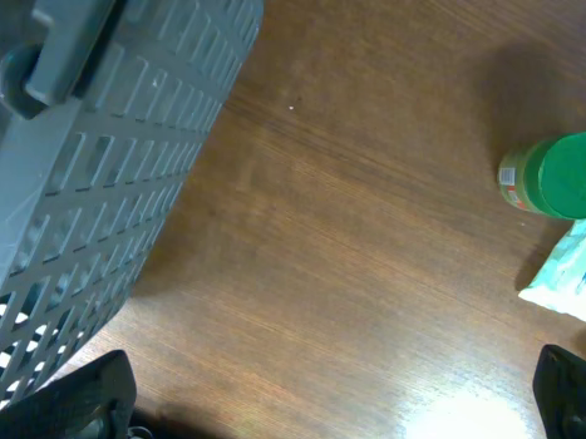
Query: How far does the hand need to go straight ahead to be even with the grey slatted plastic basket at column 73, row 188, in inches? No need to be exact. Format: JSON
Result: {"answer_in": 3}
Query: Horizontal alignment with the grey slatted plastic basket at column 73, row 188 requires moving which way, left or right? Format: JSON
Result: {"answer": "left"}
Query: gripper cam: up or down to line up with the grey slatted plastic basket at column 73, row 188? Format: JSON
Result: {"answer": "up"}
